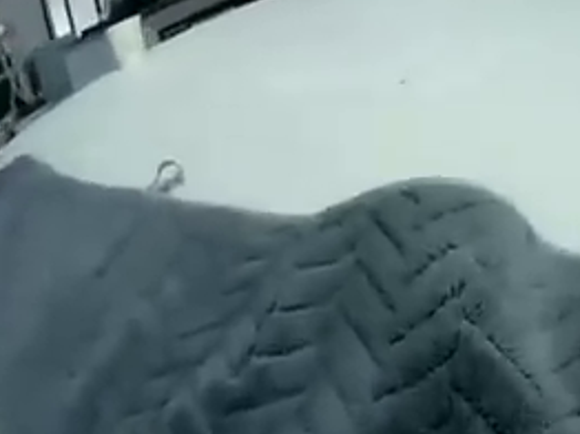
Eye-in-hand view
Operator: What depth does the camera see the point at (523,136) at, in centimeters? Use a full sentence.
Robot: The range from the camera to the point at (523,136) is 24.7 cm.
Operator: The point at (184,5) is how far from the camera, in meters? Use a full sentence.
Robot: The point at (184,5) sits 2.319 m from the camera.
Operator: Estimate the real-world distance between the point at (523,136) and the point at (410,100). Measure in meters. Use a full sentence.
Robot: In the real scene, the point at (523,136) and the point at (410,100) are separated by 0.098 m, point to point.
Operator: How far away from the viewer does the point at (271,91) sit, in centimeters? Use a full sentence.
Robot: From the lens, the point at (271,91) is about 42.1 cm away.
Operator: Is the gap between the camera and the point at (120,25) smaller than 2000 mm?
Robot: Yes
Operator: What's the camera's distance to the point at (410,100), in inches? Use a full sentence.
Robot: The point at (410,100) appears at a camera distance of 12.7 in.
